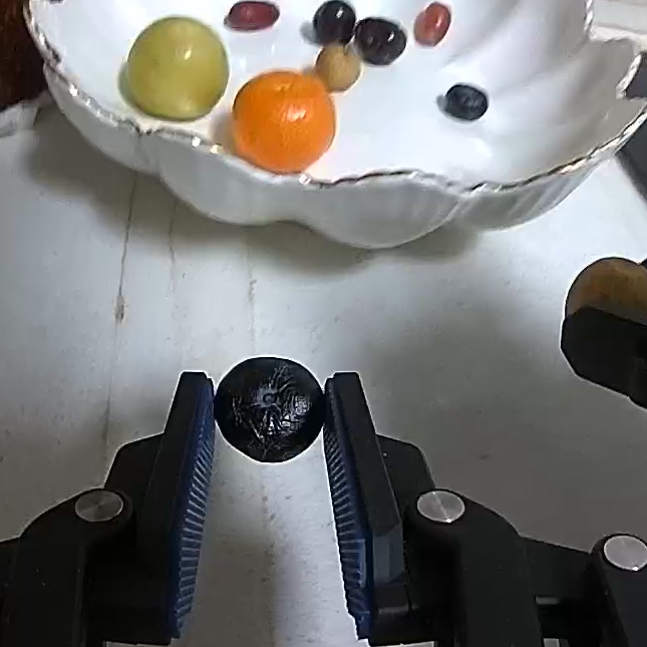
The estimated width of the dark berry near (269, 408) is 2.2 centimetres.
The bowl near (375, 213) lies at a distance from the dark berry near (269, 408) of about 8.6 centimetres.
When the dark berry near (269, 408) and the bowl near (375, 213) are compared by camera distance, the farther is the bowl.
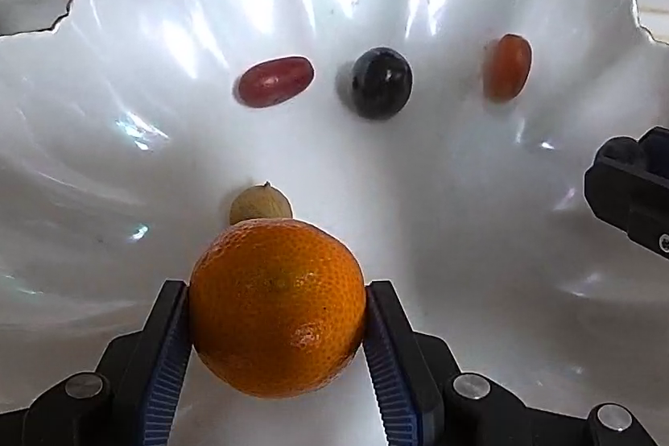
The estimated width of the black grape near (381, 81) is 3.0 centimetres.
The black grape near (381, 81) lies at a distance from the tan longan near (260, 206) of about 7.1 centimetres.
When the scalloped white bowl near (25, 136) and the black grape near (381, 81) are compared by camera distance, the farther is the black grape.
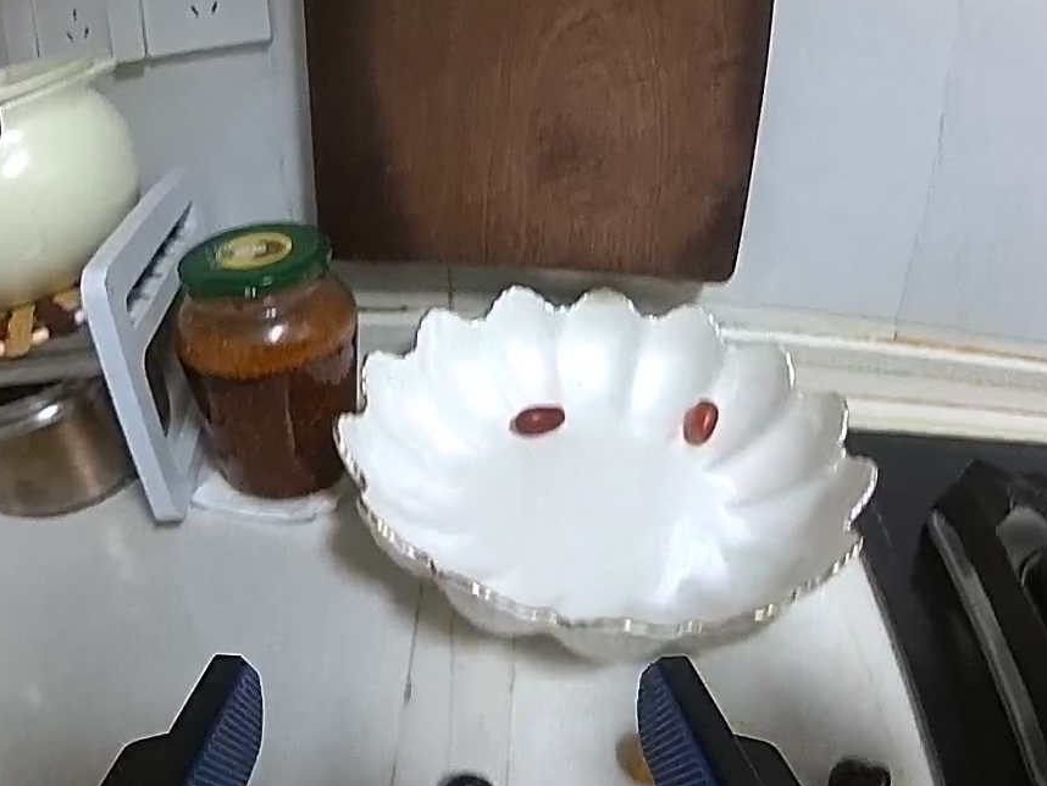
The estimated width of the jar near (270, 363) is 9.6 centimetres.
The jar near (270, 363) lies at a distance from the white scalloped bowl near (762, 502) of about 28.6 centimetres.
